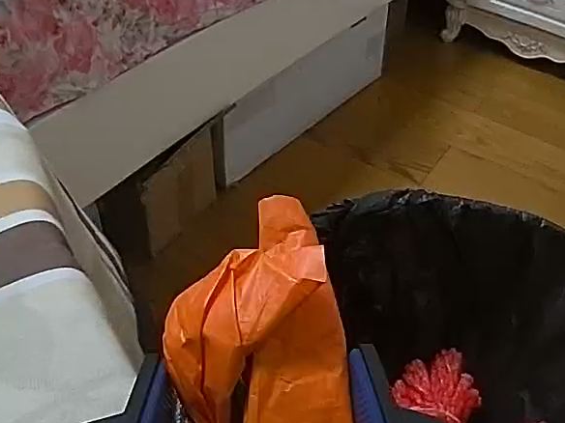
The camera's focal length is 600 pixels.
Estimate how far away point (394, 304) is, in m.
0.362
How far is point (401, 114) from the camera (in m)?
1.428
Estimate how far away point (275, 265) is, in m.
0.120
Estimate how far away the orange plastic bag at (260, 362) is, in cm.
11.9
